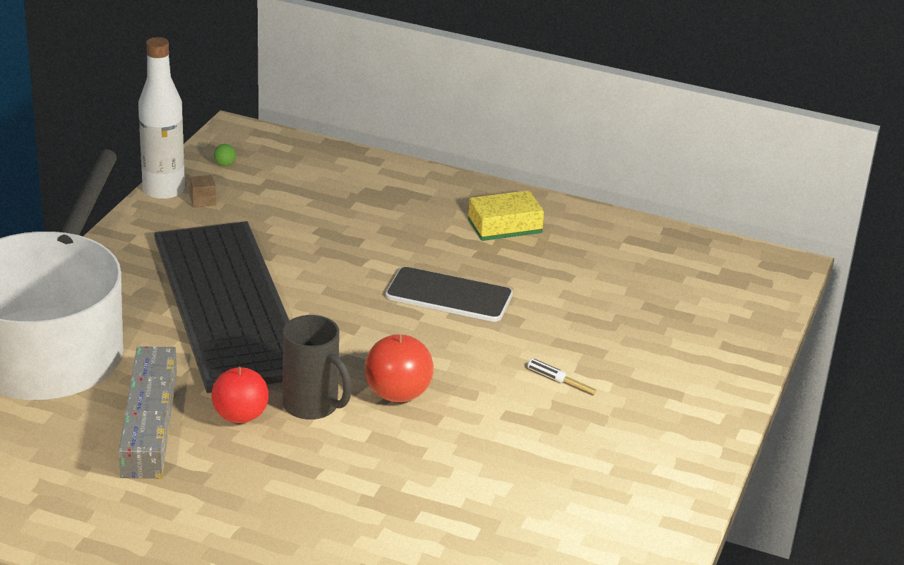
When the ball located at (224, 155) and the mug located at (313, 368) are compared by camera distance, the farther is the ball.
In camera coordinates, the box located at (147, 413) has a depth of 2.1 m.
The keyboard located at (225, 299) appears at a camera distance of 2.3 m.
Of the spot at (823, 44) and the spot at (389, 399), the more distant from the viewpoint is the spot at (823, 44).
